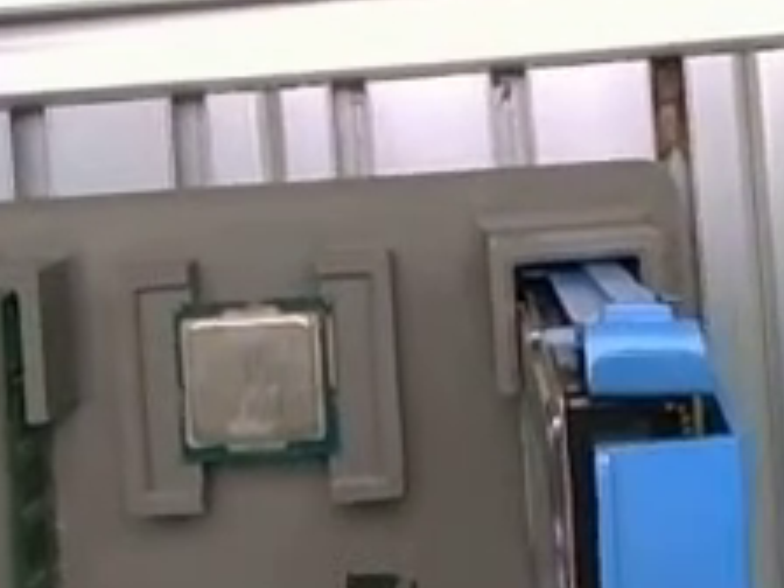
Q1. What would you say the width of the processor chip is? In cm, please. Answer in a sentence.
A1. My estimate is 3.3 centimetres.

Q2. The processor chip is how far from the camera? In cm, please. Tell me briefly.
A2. About 32.1 centimetres from the camera.

